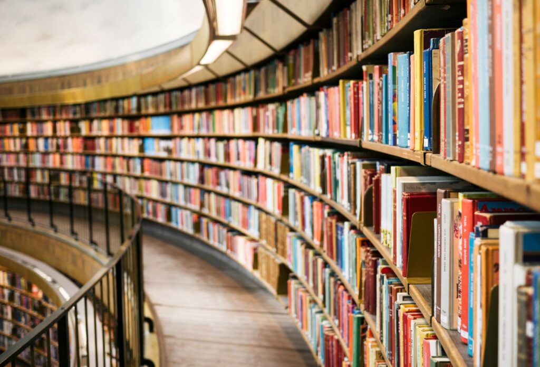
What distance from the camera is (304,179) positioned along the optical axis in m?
3.63

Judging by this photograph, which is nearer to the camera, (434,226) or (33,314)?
(434,226)

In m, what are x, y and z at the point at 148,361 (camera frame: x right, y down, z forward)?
(-0.82, 1.19, 3.58)

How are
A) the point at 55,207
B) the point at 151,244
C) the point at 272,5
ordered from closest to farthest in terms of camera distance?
the point at 272,5, the point at 151,244, the point at 55,207

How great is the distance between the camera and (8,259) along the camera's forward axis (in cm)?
774

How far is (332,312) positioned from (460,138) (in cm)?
196

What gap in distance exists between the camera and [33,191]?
10070mm

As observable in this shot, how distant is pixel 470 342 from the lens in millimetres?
1131

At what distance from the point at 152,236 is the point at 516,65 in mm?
7660

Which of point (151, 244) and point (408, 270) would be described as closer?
point (408, 270)

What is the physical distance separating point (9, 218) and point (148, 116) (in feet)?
8.44

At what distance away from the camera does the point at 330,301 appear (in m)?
2.98

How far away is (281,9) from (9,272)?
734cm

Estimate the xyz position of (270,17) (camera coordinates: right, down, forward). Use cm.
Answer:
(1, -111, 357)

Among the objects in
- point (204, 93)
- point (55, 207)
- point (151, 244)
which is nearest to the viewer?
point (204, 93)

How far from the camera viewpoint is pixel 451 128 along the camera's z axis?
1.22 meters

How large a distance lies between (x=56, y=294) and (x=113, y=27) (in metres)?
4.40

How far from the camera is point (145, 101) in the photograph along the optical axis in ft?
26.0

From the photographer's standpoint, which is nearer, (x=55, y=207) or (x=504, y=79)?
(x=504, y=79)

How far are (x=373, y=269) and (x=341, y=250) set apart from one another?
550 mm

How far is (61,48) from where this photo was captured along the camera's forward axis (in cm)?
959

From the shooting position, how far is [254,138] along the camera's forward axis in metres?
5.61

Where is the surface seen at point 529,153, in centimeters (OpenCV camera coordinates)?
(40, -5, 81)
